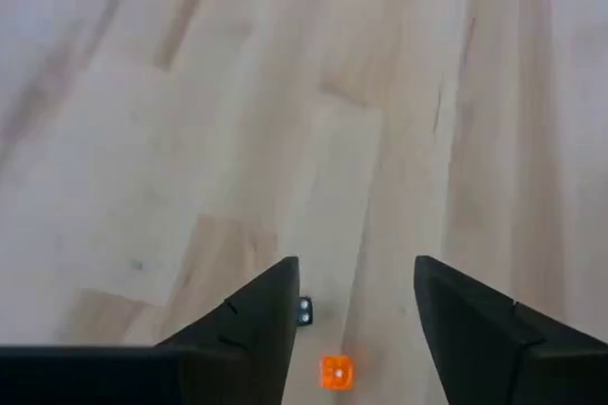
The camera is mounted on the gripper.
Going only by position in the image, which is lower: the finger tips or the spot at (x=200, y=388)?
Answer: the spot at (x=200, y=388)
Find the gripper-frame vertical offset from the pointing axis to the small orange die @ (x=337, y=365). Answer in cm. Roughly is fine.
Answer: down by 7 cm
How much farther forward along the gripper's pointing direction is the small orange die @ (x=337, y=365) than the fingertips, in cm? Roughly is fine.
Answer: 4 cm
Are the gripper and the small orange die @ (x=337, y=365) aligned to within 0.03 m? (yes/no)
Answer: no
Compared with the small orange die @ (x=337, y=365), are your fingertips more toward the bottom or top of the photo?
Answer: top
